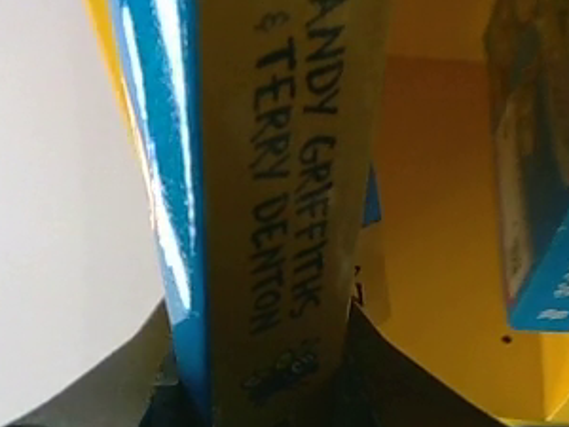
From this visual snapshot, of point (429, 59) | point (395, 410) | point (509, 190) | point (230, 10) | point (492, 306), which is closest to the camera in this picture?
point (230, 10)

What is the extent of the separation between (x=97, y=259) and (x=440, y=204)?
333 mm

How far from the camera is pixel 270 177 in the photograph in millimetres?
72

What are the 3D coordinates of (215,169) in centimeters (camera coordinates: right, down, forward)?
(-0.6, -0.4, 6.9)

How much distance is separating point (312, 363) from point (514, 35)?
0.613ft

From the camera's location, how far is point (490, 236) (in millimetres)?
400

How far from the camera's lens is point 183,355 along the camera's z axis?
3.77 inches

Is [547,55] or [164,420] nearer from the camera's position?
[164,420]

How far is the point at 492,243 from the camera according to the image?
0.40 m

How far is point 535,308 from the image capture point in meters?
0.23

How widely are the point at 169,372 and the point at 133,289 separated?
1.812ft

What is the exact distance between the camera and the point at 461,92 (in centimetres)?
45.2

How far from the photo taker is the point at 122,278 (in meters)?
0.63

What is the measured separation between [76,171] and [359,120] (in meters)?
0.57

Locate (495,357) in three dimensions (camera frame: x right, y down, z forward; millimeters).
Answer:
(103, 70, 363)

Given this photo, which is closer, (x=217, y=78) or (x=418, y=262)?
(x=217, y=78)

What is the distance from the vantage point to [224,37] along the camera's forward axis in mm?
60

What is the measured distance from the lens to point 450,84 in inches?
17.94

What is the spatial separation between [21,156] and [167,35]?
0.59 m

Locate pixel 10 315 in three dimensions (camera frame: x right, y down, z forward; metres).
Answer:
(-0.244, 0.091, 0.657)

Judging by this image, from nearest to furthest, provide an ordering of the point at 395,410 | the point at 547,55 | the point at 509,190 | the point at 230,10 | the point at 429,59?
1. the point at 230,10
2. the point at 395,410
3. the point at 547,55
4. the point at 509,190
5. the point at 429,59

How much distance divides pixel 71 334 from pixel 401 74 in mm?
378

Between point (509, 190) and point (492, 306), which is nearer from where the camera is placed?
point (509, 190)
